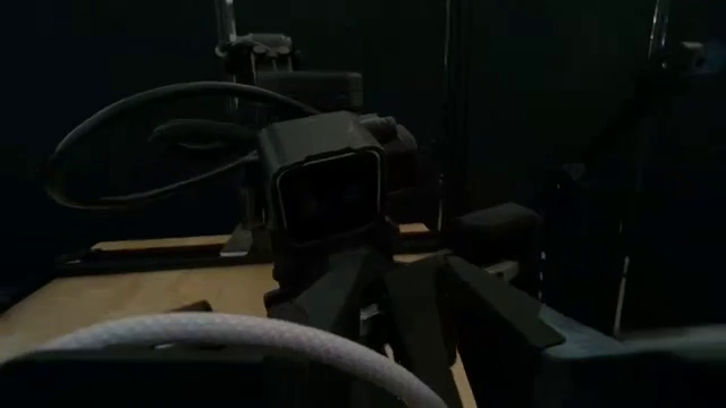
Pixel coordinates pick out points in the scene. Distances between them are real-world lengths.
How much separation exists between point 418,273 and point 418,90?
1.09 metres

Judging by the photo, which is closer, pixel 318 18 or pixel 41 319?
pixel 41 319

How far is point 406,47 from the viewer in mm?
1135

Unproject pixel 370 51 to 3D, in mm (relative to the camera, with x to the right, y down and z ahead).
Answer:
(15, -480, 1129)

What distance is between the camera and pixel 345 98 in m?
0.22

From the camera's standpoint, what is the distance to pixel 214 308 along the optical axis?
0.52 meters

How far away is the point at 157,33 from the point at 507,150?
1.01 metres

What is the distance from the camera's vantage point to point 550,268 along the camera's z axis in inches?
30.63

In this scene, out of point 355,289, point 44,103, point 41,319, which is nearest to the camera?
point 355,289

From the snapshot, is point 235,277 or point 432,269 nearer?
point 432,269

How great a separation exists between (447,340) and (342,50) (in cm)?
113.0

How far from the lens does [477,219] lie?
0.19 metres

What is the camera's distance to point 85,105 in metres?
1.04

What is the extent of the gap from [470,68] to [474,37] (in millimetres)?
60

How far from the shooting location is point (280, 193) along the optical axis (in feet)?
0.52

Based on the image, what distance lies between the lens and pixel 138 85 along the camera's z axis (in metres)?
1.05

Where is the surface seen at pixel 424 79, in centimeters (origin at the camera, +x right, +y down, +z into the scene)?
(18.6, -40.1, 115.4)

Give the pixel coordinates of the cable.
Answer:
[284,338]
